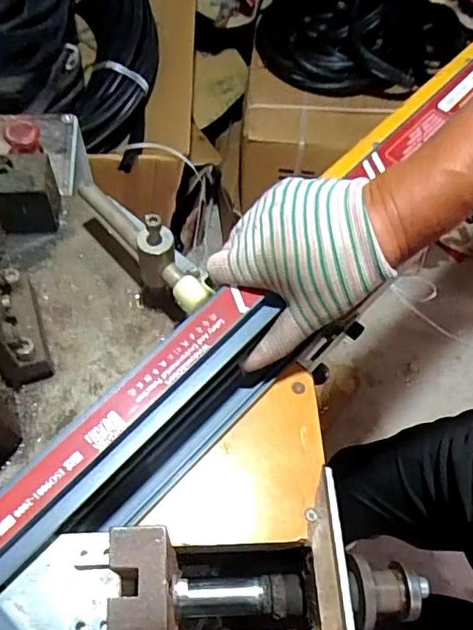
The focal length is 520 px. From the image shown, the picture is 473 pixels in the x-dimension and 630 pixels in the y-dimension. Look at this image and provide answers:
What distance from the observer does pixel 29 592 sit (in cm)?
27.9

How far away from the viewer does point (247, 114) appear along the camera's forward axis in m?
1.310

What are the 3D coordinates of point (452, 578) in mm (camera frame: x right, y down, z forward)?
(499, 617, 1130)

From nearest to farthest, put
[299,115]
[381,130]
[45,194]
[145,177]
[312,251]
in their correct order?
1. [312,251]
2. [45,194]
3. [381,130]
4. [145,177]
5. [299,115]

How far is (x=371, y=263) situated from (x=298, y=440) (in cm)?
14.2

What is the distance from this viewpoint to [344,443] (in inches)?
50.90

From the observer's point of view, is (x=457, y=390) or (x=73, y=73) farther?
(x=457, y=390)

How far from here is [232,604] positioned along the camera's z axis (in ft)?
1.267

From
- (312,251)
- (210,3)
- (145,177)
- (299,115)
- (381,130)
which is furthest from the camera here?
(210,3)

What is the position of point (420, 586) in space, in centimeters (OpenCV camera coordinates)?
(15.4, 23.0, 40.8)

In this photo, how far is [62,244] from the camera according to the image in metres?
0.487

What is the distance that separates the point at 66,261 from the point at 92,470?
22.9cm

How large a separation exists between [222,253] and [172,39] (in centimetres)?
120.0

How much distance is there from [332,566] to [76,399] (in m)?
0.236

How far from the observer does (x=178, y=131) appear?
1487 mm

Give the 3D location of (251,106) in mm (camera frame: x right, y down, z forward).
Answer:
(27, -461, 1325)

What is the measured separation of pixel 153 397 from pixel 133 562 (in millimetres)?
116

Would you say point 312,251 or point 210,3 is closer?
point 312,251

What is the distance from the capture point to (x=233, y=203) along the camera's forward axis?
4.711 feet

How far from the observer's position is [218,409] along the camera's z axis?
400 mm

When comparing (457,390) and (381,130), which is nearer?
(381,130)

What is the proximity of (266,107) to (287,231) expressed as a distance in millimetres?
1052

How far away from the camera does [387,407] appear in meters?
1.363
